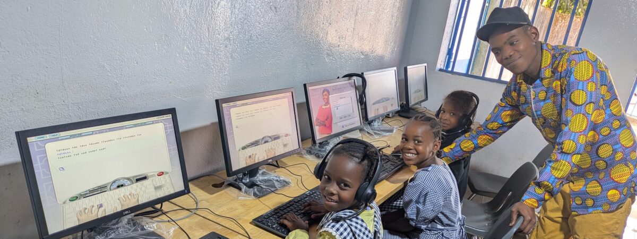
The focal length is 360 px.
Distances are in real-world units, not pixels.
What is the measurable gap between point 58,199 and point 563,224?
7.05 feet

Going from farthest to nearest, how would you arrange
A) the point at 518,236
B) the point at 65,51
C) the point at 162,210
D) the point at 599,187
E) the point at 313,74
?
1. the point at 518,236
2. the point at 313,74
3. the point at 599,187
4. the point at 162,210
5. the point at 65,51

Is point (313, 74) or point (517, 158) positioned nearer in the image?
point (313, 74)

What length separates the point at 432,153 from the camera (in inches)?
61.3

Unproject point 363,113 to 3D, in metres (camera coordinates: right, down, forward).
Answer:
(0.33, -0.04, 2.59)

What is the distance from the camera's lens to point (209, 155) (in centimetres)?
164

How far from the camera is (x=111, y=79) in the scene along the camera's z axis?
3.91 feet

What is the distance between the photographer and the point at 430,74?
3.38m

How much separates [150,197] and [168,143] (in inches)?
7.3

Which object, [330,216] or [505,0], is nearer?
[330,216]

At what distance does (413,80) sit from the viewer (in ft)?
9.93

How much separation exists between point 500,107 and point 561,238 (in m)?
0.73

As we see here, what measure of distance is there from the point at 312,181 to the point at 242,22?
79 centimetres

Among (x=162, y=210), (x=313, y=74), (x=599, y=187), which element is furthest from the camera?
(x=313, y=74)

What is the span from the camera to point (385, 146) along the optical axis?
2256 mm

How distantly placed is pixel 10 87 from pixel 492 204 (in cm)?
226

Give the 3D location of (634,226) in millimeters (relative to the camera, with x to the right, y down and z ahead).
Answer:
(2623, 888, 2963)

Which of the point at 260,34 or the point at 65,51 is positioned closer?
the point at 65,51

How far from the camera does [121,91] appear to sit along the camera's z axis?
4.04 feet

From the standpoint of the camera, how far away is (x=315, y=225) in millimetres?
1288

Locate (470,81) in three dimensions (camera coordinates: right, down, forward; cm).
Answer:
(134, -33, 314)

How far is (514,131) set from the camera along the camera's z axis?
9.87 feet

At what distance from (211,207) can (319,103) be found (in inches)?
33.9
